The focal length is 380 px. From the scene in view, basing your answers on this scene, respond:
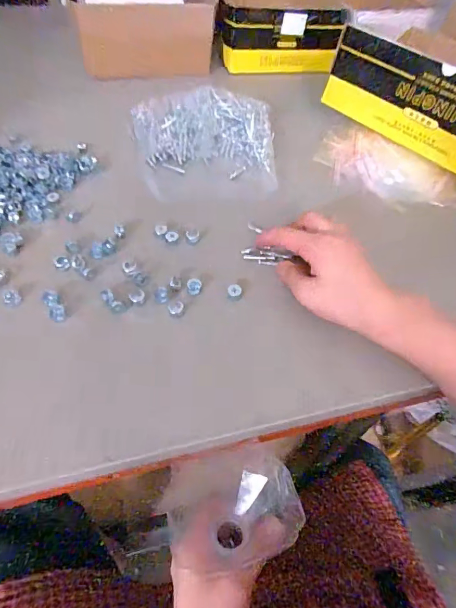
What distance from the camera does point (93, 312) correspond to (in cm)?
35.1

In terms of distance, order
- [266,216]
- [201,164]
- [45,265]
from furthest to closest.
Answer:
[201,164]
[266,216]
[45,265]

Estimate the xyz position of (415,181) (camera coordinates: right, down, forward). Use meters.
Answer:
(0.243, -0.158, 0.500)

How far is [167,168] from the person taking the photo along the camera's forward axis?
499mm

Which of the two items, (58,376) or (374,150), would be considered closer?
(58,376)

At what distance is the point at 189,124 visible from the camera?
528mm

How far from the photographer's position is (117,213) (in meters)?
0.438

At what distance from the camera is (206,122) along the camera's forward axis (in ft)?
1.745

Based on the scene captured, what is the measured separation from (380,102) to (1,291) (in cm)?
51.9

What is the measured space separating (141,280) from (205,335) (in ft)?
0.278

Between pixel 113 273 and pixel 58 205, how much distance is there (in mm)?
132

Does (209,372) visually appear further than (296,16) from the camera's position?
No

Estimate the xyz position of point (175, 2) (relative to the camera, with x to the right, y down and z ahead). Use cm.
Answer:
(-8.5, -48.8, 62.3)

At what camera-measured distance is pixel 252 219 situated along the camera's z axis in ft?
1.466

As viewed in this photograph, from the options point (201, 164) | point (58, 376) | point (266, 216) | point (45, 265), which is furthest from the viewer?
point (201, 164)

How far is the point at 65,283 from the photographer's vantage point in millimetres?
366

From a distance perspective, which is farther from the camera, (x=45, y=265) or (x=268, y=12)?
(x=268, y=12)

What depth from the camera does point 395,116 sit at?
0.515 m

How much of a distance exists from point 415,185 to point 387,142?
0.081 m

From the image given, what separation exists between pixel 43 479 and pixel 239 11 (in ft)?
2.349

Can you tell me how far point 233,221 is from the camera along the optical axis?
1.461 ft

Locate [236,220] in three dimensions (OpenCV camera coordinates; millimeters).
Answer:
(10, -96, 446)

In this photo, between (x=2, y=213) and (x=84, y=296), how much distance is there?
6.23 inches
